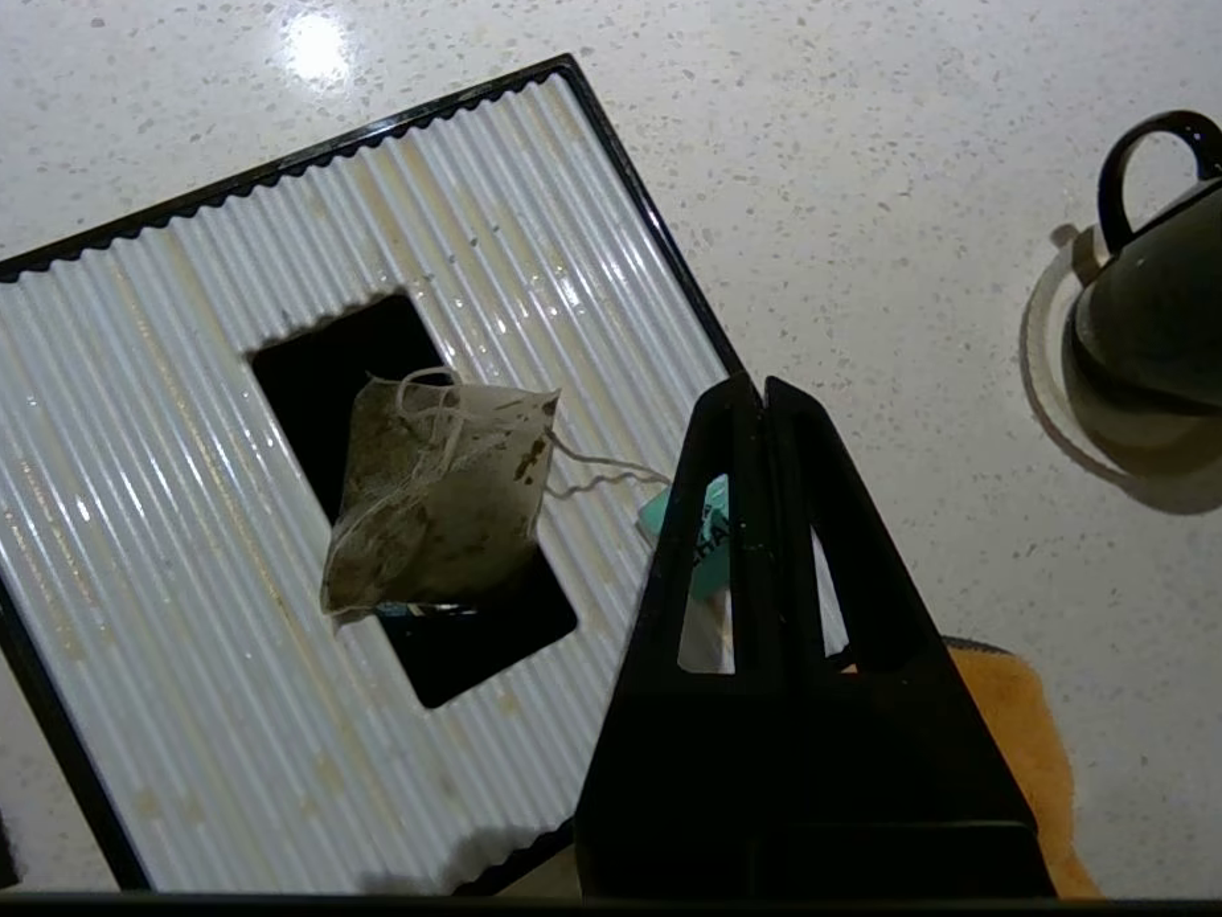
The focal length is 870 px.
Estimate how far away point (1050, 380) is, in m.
0.354
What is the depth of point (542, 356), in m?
0.159
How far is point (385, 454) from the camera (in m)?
0.149
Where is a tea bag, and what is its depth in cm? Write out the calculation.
Location: (439, 494)
Opposite edges: (422, 607), (462, 382)
Size in pixels = √((462 - 422)² + (607 - 382)²) = 229 px
Real size ≈ 3.9 cm
Distance = focal length · real size / size in pixels = 870 · 3.9 / 229 = 14.8 cm
